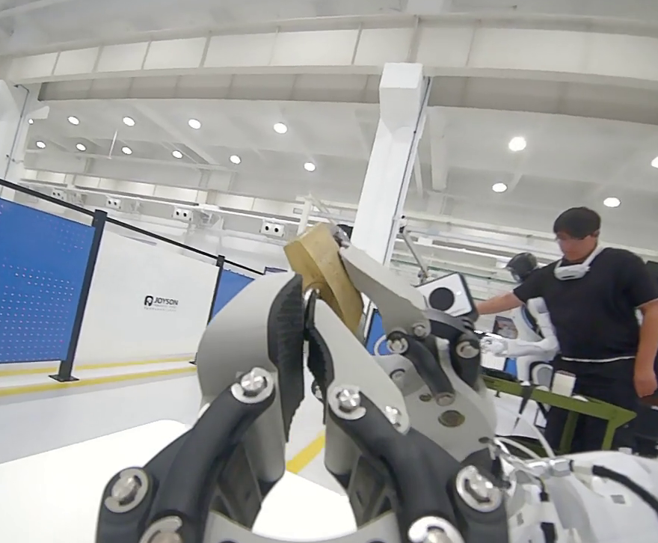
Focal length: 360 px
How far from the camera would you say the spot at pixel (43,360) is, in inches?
82.1 inches
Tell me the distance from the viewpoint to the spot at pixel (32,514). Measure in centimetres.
34.4 centimetres
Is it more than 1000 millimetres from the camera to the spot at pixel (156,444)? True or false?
false
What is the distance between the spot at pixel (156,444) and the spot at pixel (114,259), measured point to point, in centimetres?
231.1 centimetres
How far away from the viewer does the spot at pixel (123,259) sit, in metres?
2.565 metres
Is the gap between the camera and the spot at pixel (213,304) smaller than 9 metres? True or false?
true
